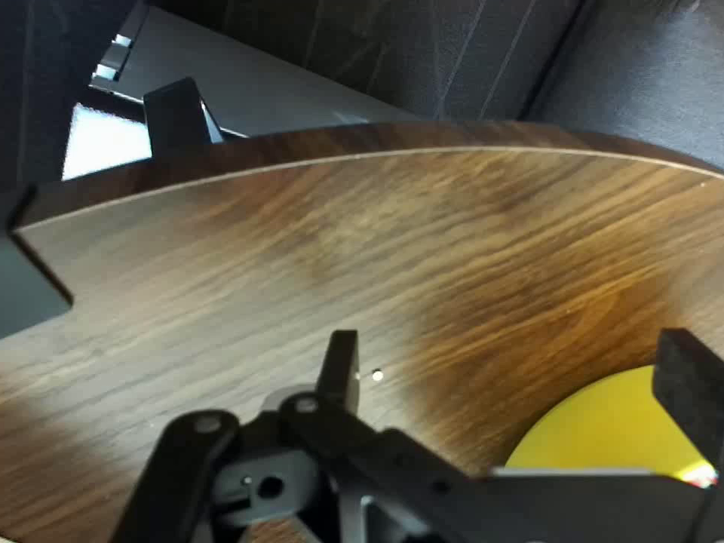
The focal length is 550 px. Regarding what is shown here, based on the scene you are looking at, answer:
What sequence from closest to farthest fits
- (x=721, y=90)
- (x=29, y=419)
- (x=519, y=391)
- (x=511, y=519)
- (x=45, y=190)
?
(x=511, y=519) → (x=45, y=190) → (x=29, y=419) → (x=519, y=391) → (x=721, y=90)

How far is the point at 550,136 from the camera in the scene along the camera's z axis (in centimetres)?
16.8

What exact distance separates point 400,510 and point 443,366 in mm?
124

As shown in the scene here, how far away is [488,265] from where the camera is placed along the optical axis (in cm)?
18.0

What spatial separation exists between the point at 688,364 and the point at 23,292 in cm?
17.2

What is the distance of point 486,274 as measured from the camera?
182 millimetres

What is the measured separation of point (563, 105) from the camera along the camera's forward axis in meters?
0.964

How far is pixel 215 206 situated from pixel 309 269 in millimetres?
33

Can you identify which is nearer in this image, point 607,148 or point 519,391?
point 607,148

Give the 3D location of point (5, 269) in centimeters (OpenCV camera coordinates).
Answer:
(-8.8, 0.0, 14.5)

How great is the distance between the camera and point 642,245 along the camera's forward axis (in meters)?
0.191

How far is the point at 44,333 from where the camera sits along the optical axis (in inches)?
6.31

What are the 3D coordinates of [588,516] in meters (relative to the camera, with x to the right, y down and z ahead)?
(0.035, 0.038, 0.083)

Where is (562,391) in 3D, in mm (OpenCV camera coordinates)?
(85, 51, 229)

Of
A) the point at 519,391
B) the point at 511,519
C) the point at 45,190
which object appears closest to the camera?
the point at 511,519

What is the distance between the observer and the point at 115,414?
0.597 ft

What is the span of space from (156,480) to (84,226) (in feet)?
0.251

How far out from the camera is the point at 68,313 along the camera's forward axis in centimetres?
15.8

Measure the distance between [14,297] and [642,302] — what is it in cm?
20.7

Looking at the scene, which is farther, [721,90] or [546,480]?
[721,90]

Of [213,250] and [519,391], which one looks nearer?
[213,250]

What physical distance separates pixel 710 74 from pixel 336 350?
1.046 m

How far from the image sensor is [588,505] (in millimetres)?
85
